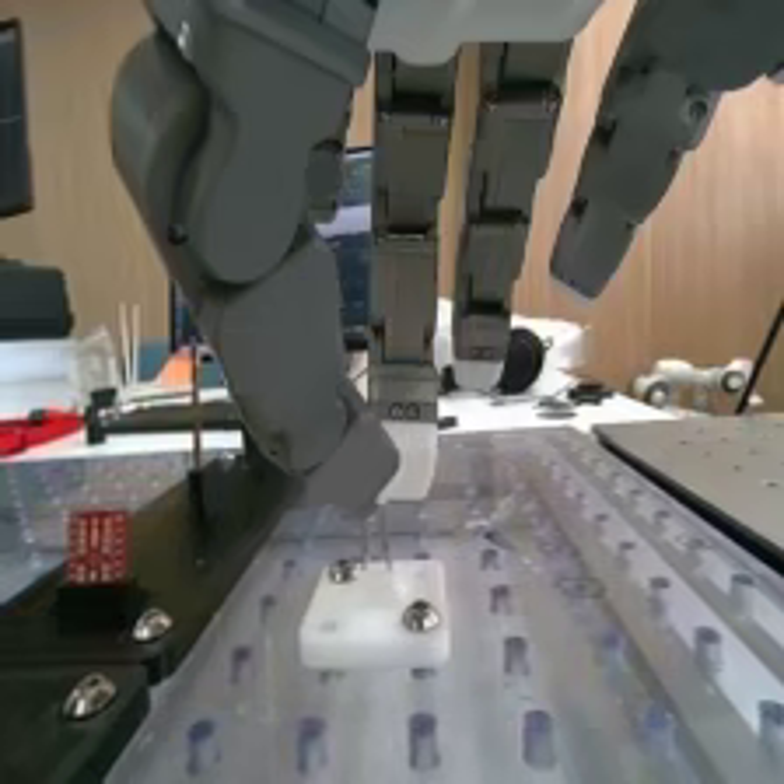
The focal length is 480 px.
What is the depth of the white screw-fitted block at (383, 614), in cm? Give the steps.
Real size ≈ 3.8 cm
Edges: (304, 617), (444, 612)
Size in the image = √((444 - 304)² + (617 - 612)²) = 140 px
Distance from the camera = focal length × real size / size in the image = 480 × 3.8 / 140 = 13.0 cm
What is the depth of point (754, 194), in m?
2.45
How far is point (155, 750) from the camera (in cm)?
10.3
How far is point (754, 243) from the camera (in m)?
2.47
